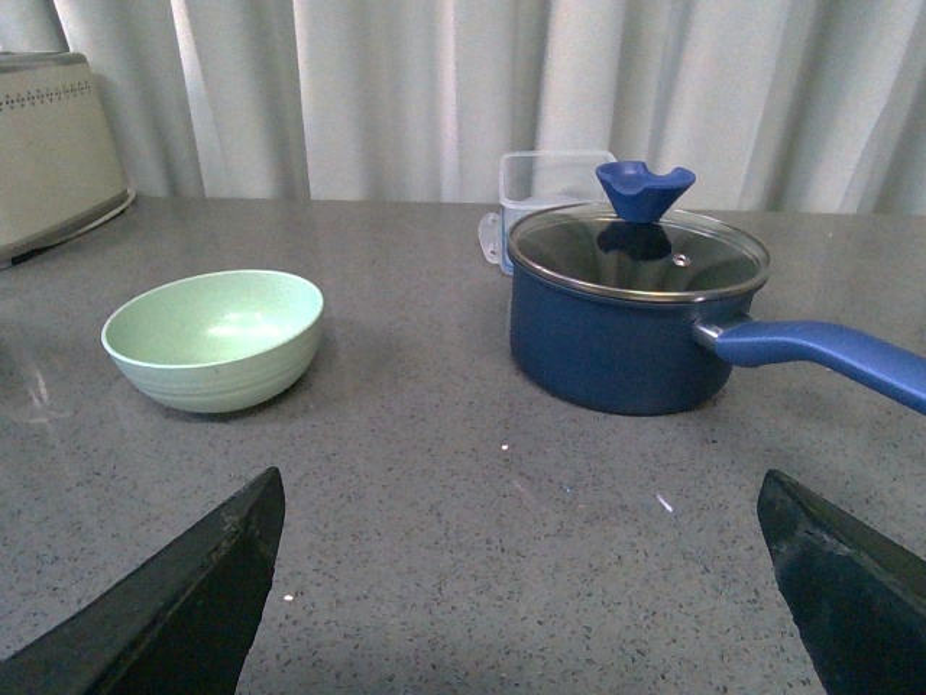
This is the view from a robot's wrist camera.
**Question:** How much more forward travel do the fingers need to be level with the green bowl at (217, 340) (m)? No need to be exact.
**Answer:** 0.30m

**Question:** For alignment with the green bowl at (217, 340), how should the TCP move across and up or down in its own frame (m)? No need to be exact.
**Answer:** left 0.19m and down 0.14m

